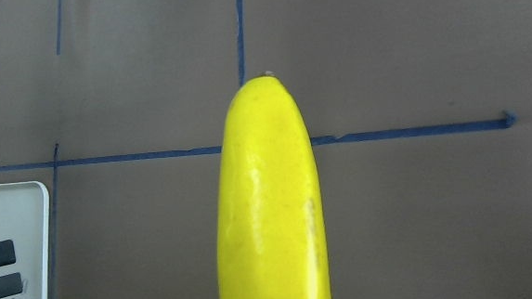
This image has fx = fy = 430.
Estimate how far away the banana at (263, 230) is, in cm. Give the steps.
True span ≈ 3.6 cm
Endpoints: (218, 233), (324, 227)
Span in the image = √((324 − 218)² + (233 − 227)²) = 106 px
Distance = focal length × true span ÷ span in the image = 430 × 3.6 ÷ 106 = 14.6 cm
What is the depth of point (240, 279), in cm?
13.8
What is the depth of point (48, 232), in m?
0.777
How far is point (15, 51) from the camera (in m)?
0.882
